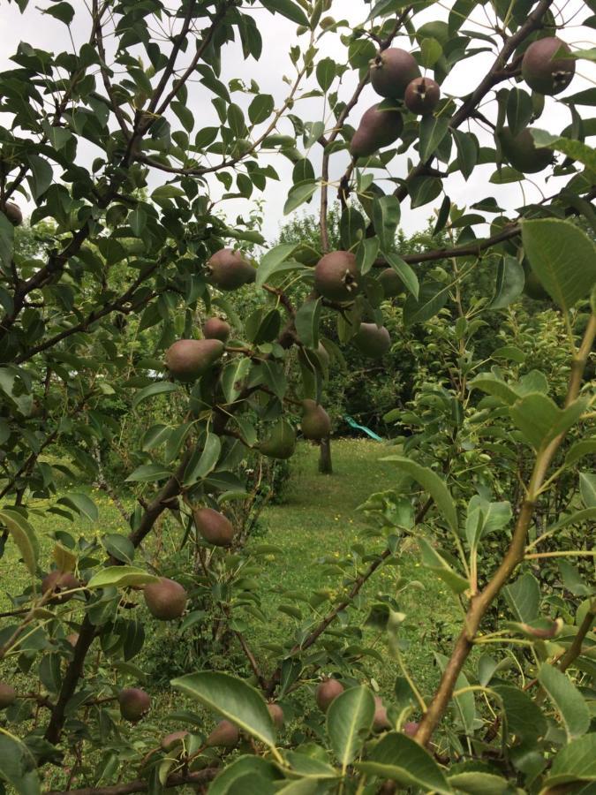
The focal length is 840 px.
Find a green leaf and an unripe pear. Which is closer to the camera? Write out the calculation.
Green leaf: at (230, 701), depth ~ 52.3 cm
Unripe pear: at (547, 66), depth ~ 70.2 cm
Compare the depths: 52.3 < 70.2
Closer: green leaf
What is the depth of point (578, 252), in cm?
52.4
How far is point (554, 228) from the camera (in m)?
0.516
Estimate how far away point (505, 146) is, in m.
0.785
